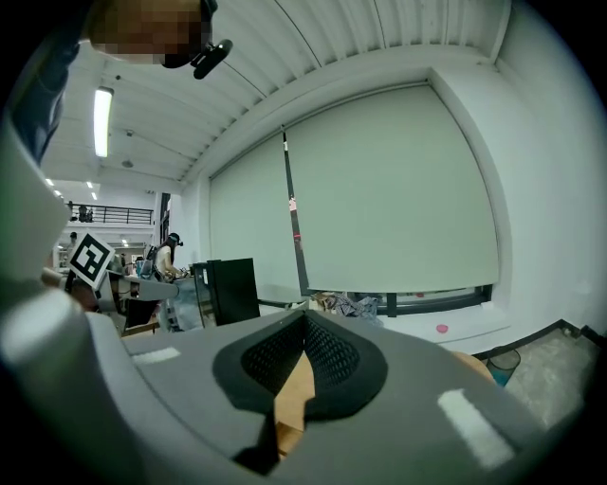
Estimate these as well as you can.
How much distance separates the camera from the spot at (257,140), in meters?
1.608 meters, roughly.
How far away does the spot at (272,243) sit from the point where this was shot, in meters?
It's roughly 1.528 meters from the lens.
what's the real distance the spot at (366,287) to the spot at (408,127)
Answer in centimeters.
Around 139.8 centimeters.
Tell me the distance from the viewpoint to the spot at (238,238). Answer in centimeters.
Close to 179.4 centimeters.
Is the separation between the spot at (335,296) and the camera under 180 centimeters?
yes
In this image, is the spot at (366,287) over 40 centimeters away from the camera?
yes
